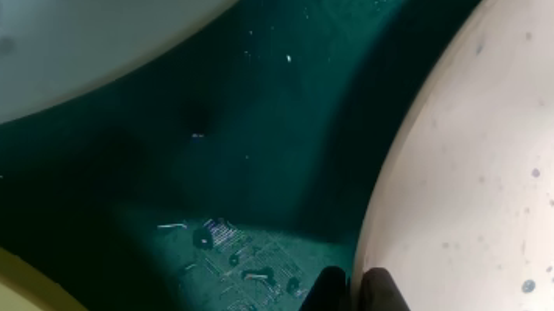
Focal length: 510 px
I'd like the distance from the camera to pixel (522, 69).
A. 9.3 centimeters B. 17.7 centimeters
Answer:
A. 9.3 centimeters
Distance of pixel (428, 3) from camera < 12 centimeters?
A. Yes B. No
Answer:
A. Yes
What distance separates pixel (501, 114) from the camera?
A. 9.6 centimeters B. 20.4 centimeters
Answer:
A. 9.6 centimeters
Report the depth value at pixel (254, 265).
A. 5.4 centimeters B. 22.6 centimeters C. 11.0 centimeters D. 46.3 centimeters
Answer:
C. 11.0 centimeters
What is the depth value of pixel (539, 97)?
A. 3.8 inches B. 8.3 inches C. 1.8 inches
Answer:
A. 3.8 inches
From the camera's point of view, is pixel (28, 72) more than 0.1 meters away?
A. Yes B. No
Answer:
B. No
